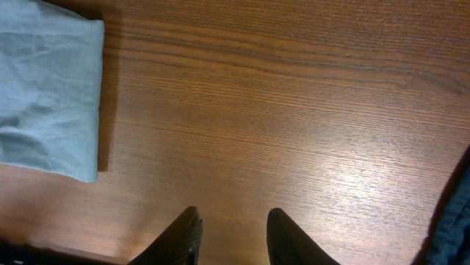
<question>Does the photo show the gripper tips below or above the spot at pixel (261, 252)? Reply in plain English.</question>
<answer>The gripper tips appear above the spot at pixel (261, 252) in the photo.</answer>
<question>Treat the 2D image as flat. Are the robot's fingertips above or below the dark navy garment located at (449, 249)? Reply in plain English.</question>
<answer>The robot's fingertips appear above the dark navy garment located at (449, 249) in the 2D image.</answer>
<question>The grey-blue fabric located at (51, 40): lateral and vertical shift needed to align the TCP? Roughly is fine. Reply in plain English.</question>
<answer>Move 180 millimeters left and 57 millimeters up to align with the grey-blue fabric located at (51, 40).</answer>
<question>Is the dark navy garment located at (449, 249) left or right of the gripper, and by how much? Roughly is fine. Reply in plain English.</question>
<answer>Estimate: 222 millimeters right.</answer>
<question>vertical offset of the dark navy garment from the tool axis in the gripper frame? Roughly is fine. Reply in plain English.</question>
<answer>About 139 millimeters down.</answer>
